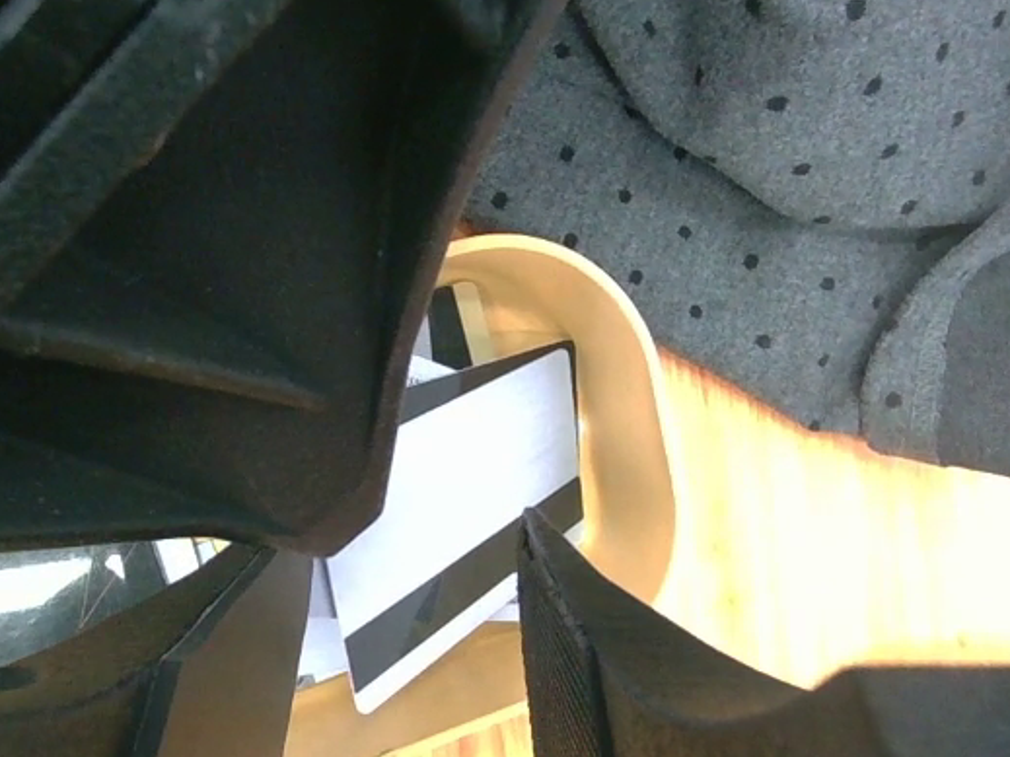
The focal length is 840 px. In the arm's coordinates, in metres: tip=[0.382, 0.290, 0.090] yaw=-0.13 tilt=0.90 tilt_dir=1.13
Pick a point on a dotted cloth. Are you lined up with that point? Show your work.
Dotted cloth: pixel (822, 139)
Where the gripper would land, going straight down: (325, 489)
Error right in the image ~ 0.103 m
Error up in the image ~ 0.082 m
Image right, in the arm's axes = (cos(yaw), sin(yaw)) = (cos(-0.13), sin(-0.13)) = (0.992, -0.130)
Image up, in the arm's axes = (-sin(yaw), cos(yaw)) = (0.130, 0.992)
Move = error right * image right + error up * image up = 0.103 * (0.992, -0.130) + 0.082 * (0.130, 0.992) = (0.113, 0.068) m
Target = tip + move = (0.382, 0.290) + (0.113, 0.068) = (0.495, 0.358) m
Distance to move = sqrt(0.113**2 + 0.068**2) = 0.132 m
Lined up (within 0.02 m)? 0.132 >= 0.02, so no
